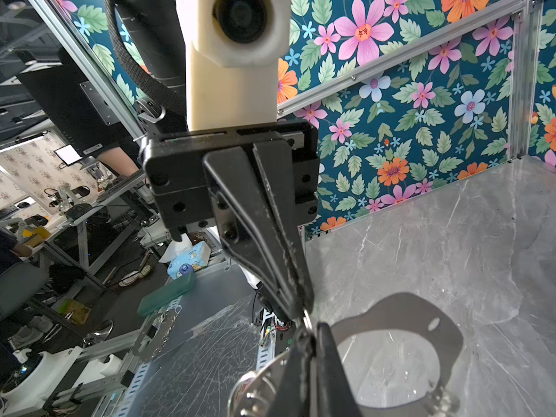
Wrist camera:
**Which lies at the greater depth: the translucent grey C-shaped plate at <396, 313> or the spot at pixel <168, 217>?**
The translucent grey C-shaped plate at <396, 313> is further away.

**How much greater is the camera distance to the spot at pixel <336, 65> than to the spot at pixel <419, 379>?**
Close to 0.22 m.

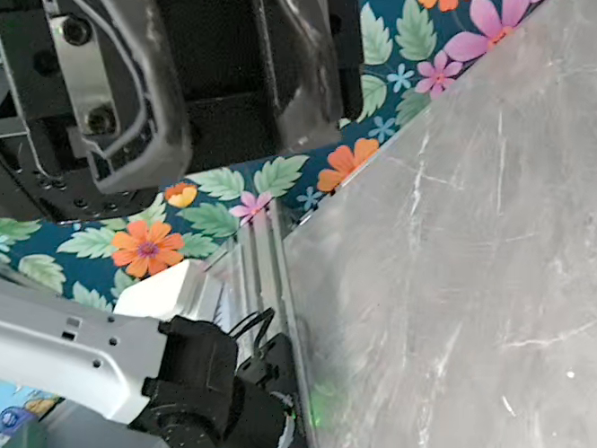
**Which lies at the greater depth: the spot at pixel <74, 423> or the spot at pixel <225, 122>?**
The spot at pixel <74, 423> is further away.

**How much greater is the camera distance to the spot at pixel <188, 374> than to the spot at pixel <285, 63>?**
Close to 0.34 m.

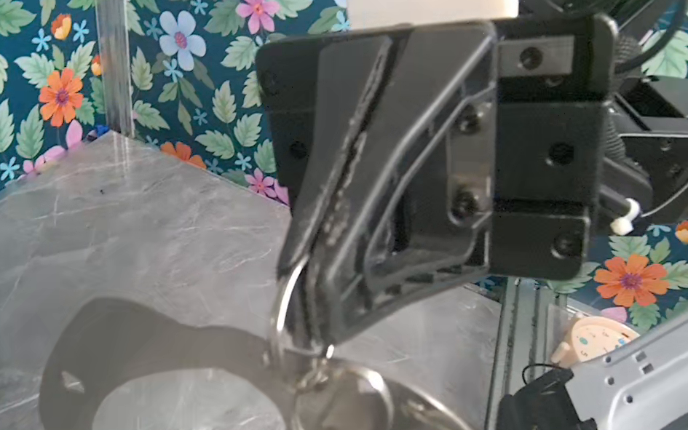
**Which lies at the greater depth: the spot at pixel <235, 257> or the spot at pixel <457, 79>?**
The spot at pixel <235, 257> is further away.

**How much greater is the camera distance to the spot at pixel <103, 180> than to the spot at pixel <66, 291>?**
Close to 0.16 m.

